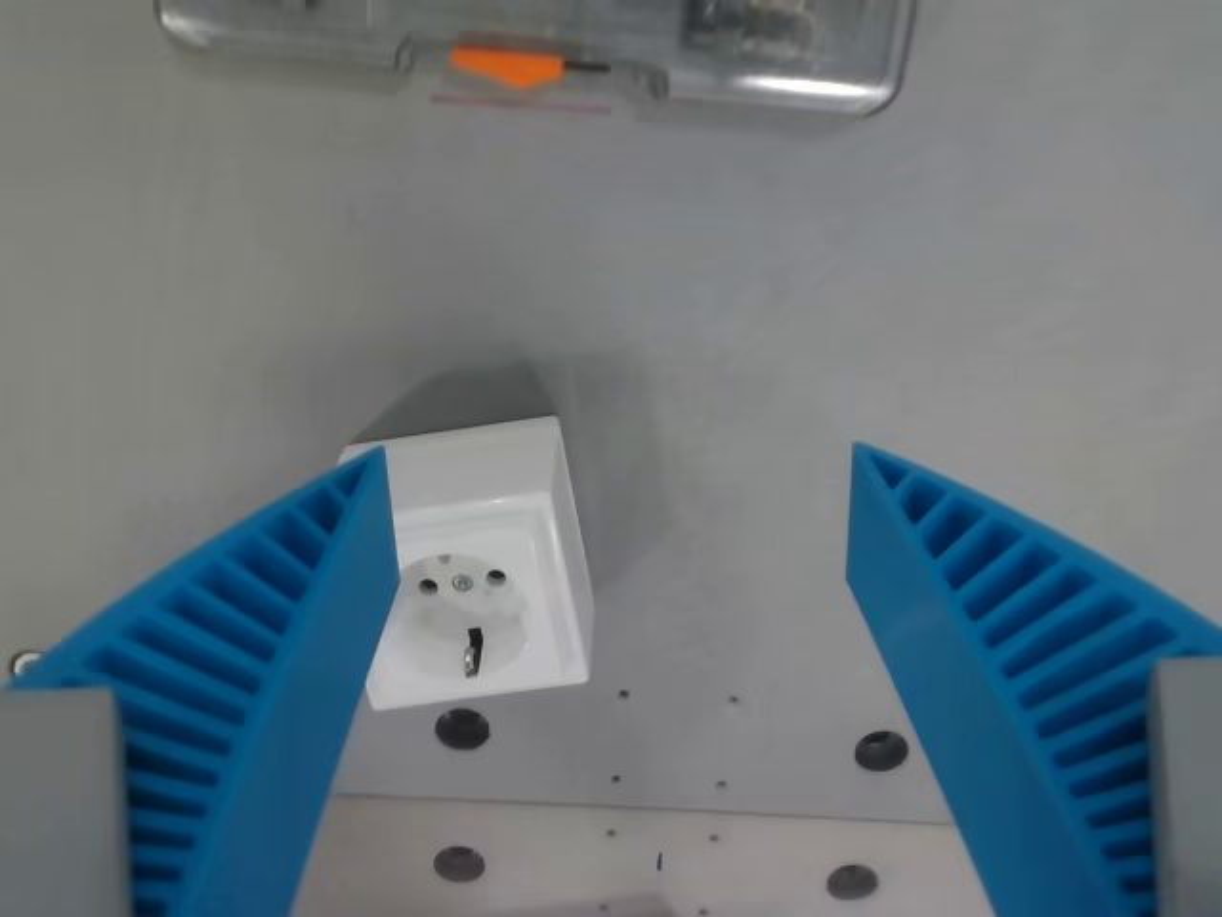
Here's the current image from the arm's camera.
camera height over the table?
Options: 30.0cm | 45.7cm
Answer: 30.0cm
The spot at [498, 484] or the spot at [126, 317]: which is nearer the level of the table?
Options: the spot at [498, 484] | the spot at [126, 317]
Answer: the spot at [126, 317]
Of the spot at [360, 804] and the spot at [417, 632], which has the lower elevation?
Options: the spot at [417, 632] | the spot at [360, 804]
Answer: the spot at [360, 804]
